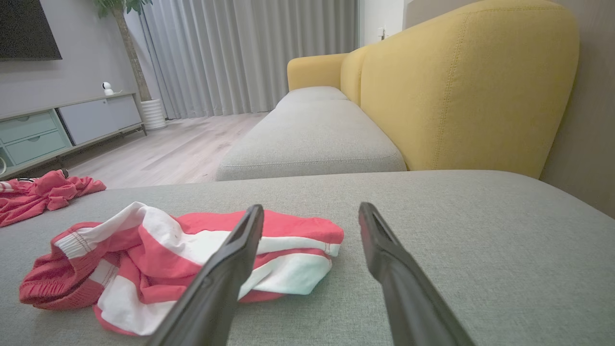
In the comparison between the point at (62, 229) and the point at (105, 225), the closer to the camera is the point at (105, 225).
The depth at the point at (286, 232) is 8.8in.
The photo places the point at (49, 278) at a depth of 8.1in.
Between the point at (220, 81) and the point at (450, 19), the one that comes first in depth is the point at (450, 19).
